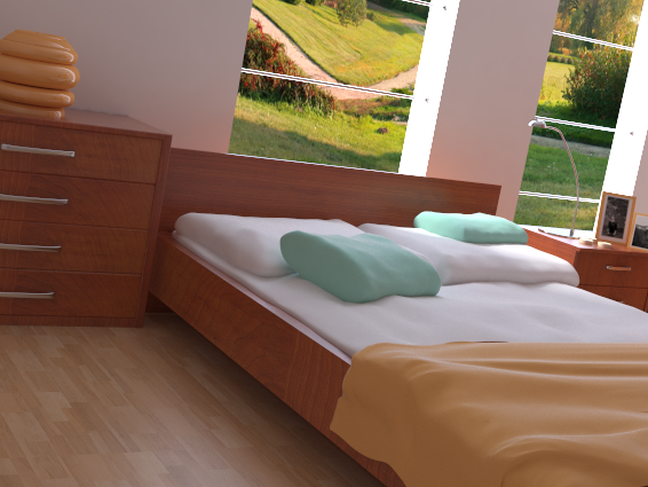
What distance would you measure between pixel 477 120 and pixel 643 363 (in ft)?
6.20

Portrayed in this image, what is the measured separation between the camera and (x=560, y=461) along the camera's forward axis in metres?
1.81

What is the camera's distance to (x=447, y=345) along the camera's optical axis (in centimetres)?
240

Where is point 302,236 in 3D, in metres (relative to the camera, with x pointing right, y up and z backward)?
(-0.06, 0.02, -2.81)

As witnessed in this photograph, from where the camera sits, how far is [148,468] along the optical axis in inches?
87.2

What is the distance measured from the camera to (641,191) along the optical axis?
15.6 ft

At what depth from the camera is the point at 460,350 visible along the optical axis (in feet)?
7.72

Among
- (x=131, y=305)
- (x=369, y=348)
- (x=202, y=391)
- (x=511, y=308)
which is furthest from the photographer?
(x=131, y=305)

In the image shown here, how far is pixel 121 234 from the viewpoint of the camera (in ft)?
10.2

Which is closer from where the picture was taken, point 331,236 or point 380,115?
point 331,236

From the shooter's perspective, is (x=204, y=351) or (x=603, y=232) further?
(x=603, y=232)

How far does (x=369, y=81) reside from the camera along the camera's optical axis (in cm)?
621

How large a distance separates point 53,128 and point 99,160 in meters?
0.17

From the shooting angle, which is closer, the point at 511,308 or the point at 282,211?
the point at 511,308

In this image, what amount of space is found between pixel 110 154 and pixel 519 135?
6.46 feet

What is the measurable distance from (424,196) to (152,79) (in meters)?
1.10

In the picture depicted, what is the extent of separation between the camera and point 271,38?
19.4ft

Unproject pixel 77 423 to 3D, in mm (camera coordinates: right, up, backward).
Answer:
(-578, -420, -2379)

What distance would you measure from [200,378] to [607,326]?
4.03ft

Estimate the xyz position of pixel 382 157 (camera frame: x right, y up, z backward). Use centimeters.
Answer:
(37, 54, -635)

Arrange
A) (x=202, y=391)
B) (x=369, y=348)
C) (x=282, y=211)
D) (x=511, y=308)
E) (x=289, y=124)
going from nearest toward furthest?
(x=369, y=348) → (x=202, y=391) → (x=511, y=308) → (x=282, y=211) → (x=289, y=124)

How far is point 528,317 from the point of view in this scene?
290 cm

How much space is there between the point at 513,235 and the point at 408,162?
29.7 inches
